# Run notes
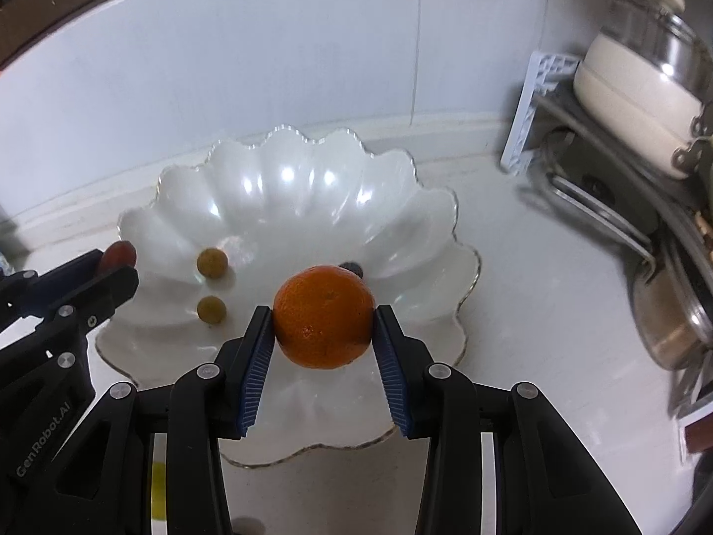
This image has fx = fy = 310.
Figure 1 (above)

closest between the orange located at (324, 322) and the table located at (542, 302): The orange.
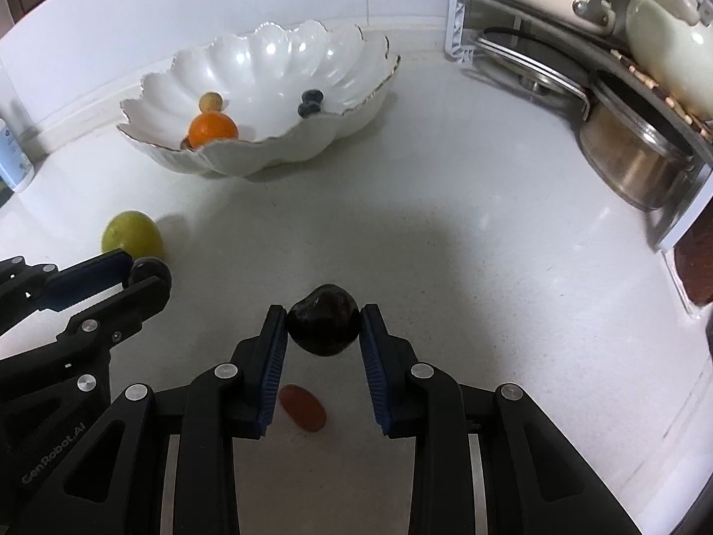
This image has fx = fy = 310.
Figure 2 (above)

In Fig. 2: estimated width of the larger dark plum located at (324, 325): 0.03 m.
